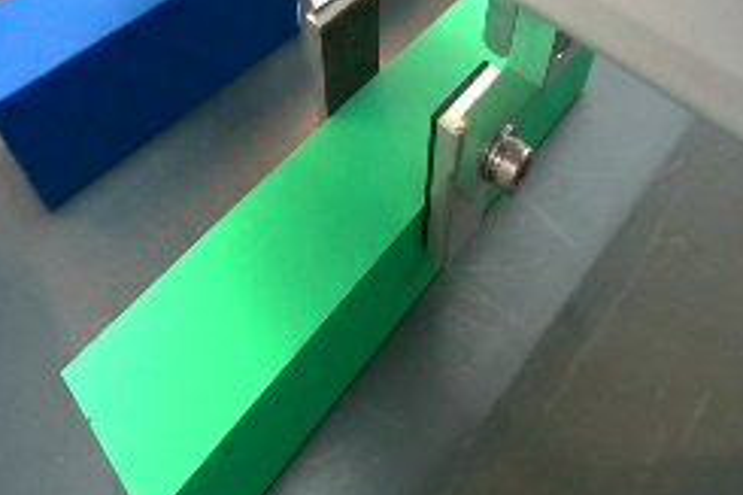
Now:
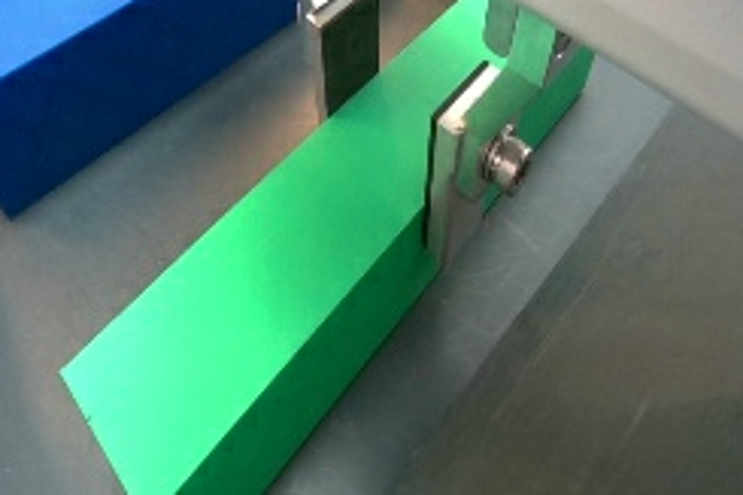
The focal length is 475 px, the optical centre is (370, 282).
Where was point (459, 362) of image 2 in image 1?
[500, 355]
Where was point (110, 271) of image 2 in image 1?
[153, 264]
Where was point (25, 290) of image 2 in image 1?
[70, 282]
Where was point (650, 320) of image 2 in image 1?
[701, 315]
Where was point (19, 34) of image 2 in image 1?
[64, 29]
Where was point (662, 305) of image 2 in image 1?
[713, 300]
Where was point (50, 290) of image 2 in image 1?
[94, 282]
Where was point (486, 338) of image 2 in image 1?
[526, 332]
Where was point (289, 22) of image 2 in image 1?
hidden
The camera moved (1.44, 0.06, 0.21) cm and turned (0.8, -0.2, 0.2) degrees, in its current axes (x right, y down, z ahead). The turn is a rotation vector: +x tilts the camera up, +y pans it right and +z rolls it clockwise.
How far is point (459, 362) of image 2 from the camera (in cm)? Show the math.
In image 1: (500, 355)
Lens distortion: small, but non-square pixels can throw off triangulation
Depth by eye: about 14.9 cm
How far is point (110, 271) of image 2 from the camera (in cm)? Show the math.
In image 1: (153, 264)
Lens distortion: small
Corrected for the turn = (153, 264) rotated by (-0.8, 0.2, -0.2) degrees = (155, 271)
Shift in x = 155 - 110 = 45 px
Pixels from centre = 155 - 370 = -215 px
Depth = (focal length * move right - pixels from centre * move ahead) / shift = (475 * 1.44 - (-215) * 0.21) / 45 = (684 - (-45.15)) / 45 = 729.15 / 45 = 16.2 cm
